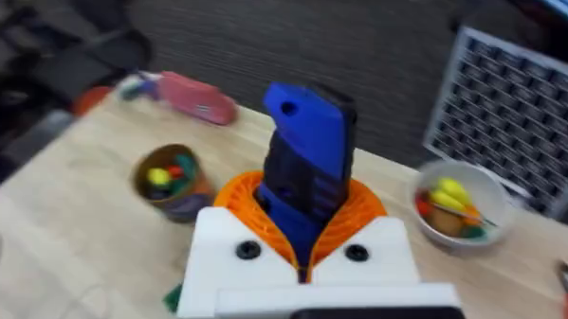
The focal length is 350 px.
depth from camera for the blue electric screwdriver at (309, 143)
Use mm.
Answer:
Looking through the camera, the blue electric screwdriver at (309, 143) is about 165 mm away.
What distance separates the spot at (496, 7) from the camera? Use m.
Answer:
From the viewpoint of this photo, the spot at (496, 7) is 2.510 m away.
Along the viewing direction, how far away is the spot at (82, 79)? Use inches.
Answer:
The spot at (82, 79) is at a depth of 60.7 in.
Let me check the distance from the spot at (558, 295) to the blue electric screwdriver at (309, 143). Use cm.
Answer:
Taking depth into account, the spot at (558, 295) and the blue electric screwdriver at (309, 143) are 57.8 cm apart.
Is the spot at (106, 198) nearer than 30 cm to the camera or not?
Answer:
No
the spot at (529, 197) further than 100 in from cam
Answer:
No
